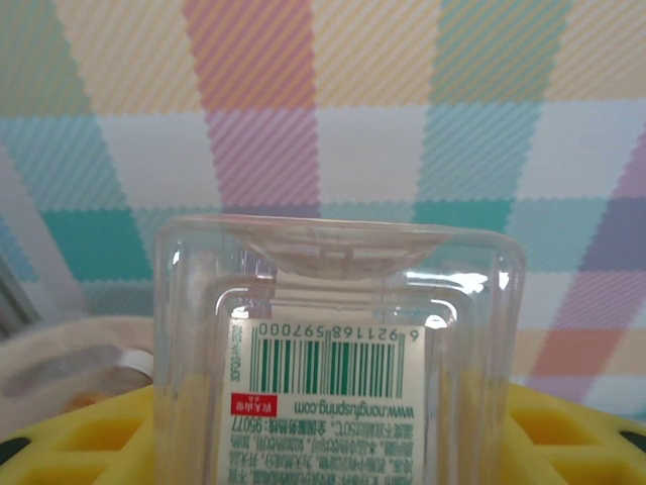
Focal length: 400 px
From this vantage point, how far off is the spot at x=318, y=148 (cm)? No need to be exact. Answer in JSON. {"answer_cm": 33}
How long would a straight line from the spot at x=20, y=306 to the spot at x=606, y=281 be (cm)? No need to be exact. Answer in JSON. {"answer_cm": 62}
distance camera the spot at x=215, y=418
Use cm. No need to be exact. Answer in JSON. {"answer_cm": 7}
